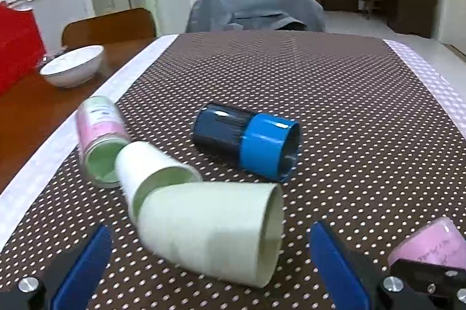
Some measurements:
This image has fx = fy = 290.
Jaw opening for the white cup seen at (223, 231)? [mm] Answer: 70 mm or so.
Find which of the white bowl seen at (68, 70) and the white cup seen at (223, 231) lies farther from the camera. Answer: The white bowl is further.
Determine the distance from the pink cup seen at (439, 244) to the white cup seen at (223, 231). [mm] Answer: It's about 143 mm.
